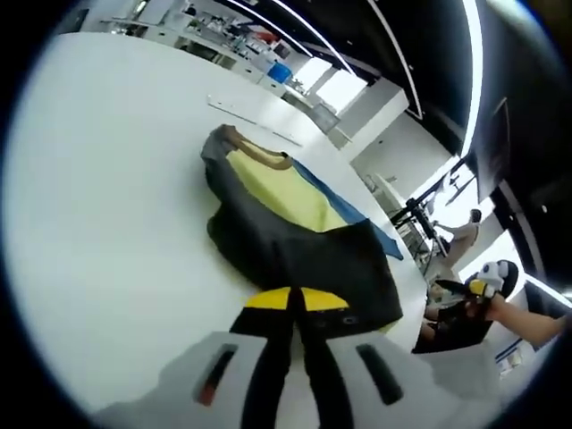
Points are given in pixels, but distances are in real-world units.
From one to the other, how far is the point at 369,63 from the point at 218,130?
538.1 cm

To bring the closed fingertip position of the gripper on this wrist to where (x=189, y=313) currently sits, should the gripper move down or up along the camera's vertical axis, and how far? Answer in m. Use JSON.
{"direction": "down", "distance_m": 0.020}

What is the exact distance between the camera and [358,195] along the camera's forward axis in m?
0.611

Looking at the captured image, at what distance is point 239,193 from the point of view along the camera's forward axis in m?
0.164

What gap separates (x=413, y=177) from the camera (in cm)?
421.6

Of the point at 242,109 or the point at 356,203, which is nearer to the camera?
the point at 242,109

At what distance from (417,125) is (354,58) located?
2.663 meters

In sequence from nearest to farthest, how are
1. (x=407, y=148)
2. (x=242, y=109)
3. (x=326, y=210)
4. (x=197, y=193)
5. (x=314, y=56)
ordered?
(x=197, y=193)
(x=326, y=210)
(x=242, y=109)
(x=407, y=148)
(x=314, y=56)

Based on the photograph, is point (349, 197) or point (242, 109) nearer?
point (242, 109)

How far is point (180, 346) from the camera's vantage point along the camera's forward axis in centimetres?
7.7

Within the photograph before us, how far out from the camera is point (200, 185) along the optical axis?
0.589 ft

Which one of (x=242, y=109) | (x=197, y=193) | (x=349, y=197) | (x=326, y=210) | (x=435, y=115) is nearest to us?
(x=197, y=193)

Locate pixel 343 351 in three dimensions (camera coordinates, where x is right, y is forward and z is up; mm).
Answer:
(17, 50, -50)

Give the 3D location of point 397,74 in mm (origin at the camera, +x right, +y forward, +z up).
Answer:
(2354, 3006, 3064)

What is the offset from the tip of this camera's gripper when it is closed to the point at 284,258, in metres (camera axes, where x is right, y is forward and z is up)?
(-0.005, 0.021, 0.011)

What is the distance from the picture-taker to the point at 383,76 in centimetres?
363.6

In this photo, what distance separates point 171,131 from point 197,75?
37.1 cm

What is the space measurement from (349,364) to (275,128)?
1.676 feet

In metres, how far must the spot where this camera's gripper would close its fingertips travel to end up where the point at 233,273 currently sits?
0.051

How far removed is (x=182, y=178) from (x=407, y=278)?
57.5 cm

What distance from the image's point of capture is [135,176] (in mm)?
125

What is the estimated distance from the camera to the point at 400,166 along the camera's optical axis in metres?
4.433

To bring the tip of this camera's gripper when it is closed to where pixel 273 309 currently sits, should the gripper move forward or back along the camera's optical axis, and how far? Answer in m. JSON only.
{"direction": "back", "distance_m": 0.039}

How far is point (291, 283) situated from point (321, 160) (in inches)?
19.15

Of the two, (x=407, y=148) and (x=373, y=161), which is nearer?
(x=407, y=148)

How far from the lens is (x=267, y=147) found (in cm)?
35.6

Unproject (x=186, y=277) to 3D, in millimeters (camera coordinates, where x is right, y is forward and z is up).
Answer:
(-78, 113, -50)
